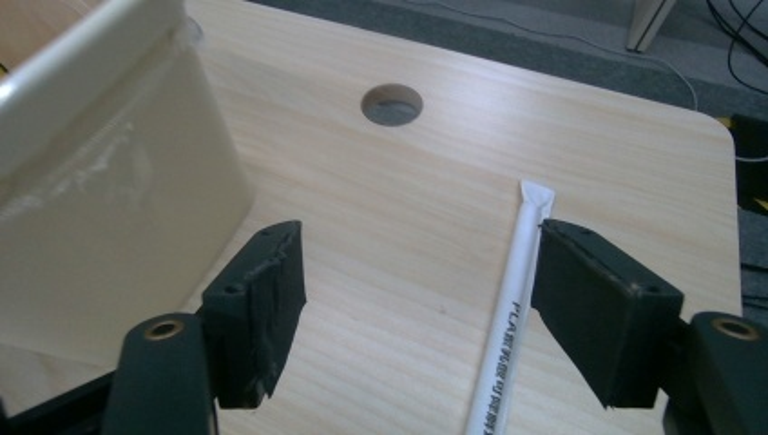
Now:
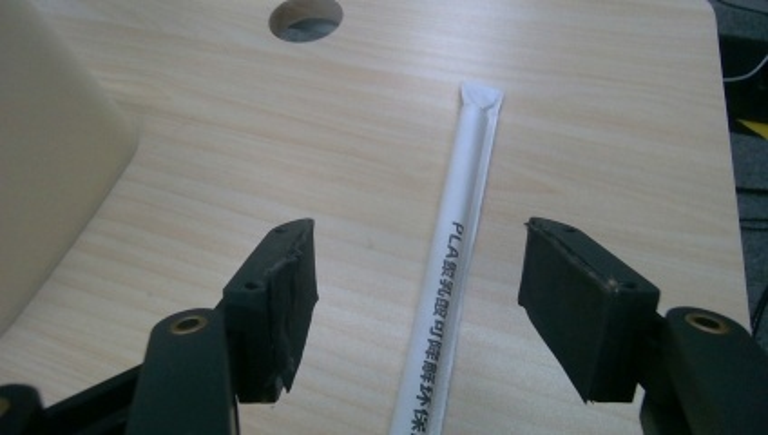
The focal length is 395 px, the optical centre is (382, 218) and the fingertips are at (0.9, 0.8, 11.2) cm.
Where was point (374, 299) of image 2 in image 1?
[445, 356]
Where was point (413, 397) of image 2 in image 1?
out of view
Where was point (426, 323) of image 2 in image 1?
[489, 382]
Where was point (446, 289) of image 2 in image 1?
[506, 356]
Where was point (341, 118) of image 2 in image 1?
[420, 198]
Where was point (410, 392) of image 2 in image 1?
[475, 434]
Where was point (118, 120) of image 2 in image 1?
[243, 176]
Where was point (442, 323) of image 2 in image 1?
[502, 383]
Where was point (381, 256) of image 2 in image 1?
[451, 321]
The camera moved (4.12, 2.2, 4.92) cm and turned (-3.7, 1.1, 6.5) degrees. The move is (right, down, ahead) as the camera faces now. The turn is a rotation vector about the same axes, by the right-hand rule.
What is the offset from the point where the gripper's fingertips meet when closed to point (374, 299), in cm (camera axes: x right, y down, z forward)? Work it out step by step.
In image 1: (445, 356)
Lens distortion: small
With the camera's turn undone = (445, 356) rotated by (3.7, -1.1, -6.5) degrees = (450, 320)
Disparity in x = 450 − 374 = 76 px
Pixels from centre = 450 − 382 = 68 px
Depth = (focal length × move right − pixels from centre × move ahead) ÷ disparity = (395 × 4.12 − 68 × 4.92) ÷ 76 = (1627.4 − 334.56) ÷ 76 = 1292.84 ÷ 76 = 17.0 cm
Right of the camera = (x − centre x) × depth ÷ focal length = (374 − 382) × 17.0 ÷ 395 = -0.3 cm
Down from the camera = (y − centre y) × depth ÷ focal length = (299 − 218) × 17.0 ÷ 395 = 3.5 cm
Offset = (right, down, depth) − fingertips = (-0.3, 3.5, 17.0) − (0.9, 0.8, 11.2) = (-1.2, 2.7, 5.8) cm
Between the fingers? no
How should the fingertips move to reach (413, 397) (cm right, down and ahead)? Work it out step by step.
In image 1: out of view, so can't triangulate
Depth by eye ≈ 14.6 cm
Right of the camera = (x − centre x) × depth ÷ focal length = (413 − 382) × 14.6 ÷ 395 = 1.1 cm
Down from the camera = (y − centre y) × depth ÷ focal length = (397 − 218) × 14.6 ÷ 395 = 6.6 cm
Offset = (right, down, depth) − fingertips = (1.1, 6.6, 14.6) − (0.9, 0.8, 11.2) = (0.2, 5.8, 3.4) cm
Between the fingers? no
